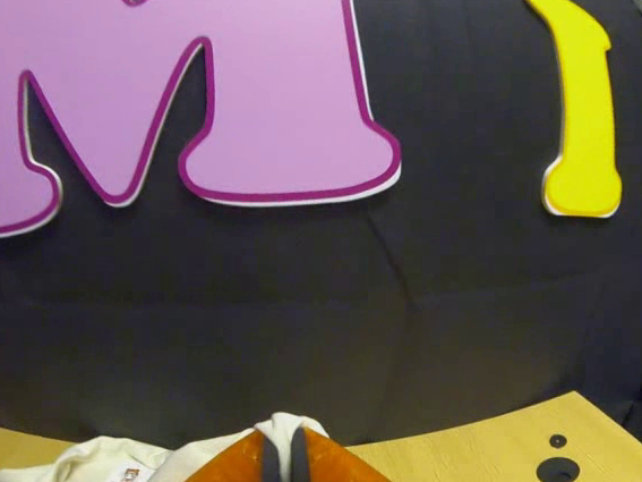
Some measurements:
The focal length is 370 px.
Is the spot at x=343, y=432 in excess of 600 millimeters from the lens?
no
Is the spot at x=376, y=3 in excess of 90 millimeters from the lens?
yes
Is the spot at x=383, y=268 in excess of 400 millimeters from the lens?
no
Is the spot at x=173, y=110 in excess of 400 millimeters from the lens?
no
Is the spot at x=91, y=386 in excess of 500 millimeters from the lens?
no
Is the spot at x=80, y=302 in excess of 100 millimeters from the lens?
yes
